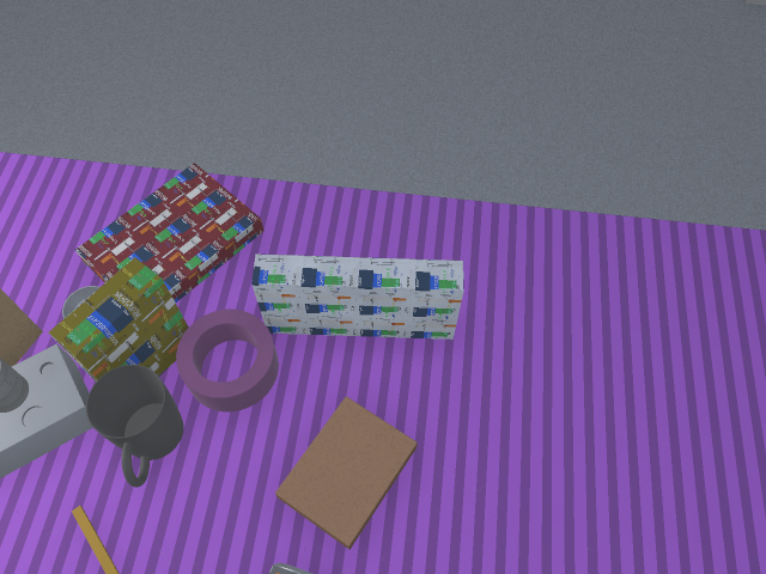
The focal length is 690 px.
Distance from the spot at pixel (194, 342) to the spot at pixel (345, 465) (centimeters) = 23
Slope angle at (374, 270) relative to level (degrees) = 0
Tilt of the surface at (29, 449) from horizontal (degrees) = 90
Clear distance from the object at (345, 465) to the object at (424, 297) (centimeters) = 9
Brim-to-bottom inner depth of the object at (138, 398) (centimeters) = 10
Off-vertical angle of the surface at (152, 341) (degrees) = 0
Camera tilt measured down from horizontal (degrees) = 61
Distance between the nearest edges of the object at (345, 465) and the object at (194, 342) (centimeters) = 9
